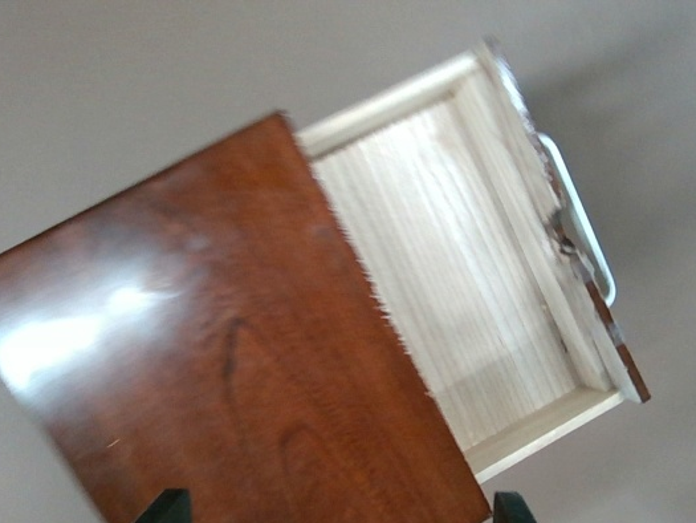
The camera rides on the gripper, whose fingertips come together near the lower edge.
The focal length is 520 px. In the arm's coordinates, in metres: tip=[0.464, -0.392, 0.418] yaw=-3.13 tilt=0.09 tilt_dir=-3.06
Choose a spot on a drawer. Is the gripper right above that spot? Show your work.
Drawer: pixel (439, 178)
Spot straight below the gripper: (333, 385)
Gap right in the image ≈ 0.105 m
Gap up in the image ≈ 0.171 m
Image right, in the arm's axes = (cos(yaw), sin(yaw)) = (cos(-3.13), sin(-3.13)) = (-1.000, -0.012)
Image up, in the arm's axes = (-sin(yaw), cos(yaw)) = (0.012, -1.000)
Move = gap right × image right + gap up × image up = 0.105 × (-1.000, -0.012) + 0.171 × (0.012, -1.000) = (-0.103, -0.172) m
New position = tip + move = (0.464, -0.392) + (-0.103, -0.172) = (0.361, -0.564) m
Distance to move = √((-0.103)² + (-0.172)²) = 0.200 m
Lined up (within 0.02 m)? 0.200 ≥ 0.02, so no
